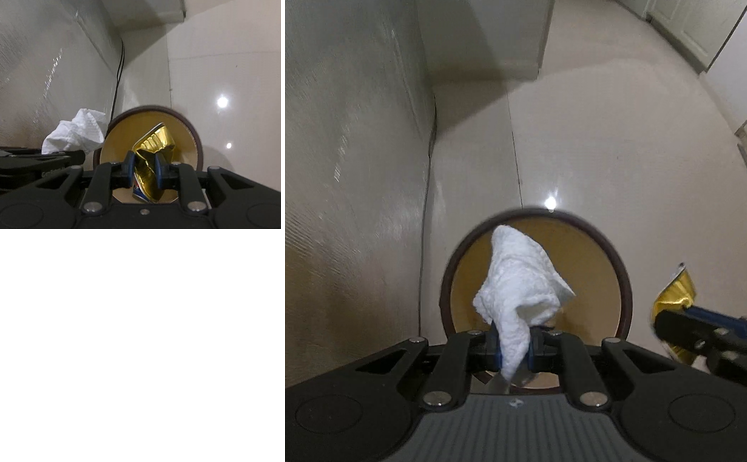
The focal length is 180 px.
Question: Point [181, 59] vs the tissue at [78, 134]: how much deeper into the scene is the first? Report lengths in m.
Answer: 0.586

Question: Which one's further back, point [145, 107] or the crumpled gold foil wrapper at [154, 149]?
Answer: point [145, 107]

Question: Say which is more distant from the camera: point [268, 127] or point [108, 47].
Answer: point [108, 47]

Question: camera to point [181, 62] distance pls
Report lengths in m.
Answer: 0.781

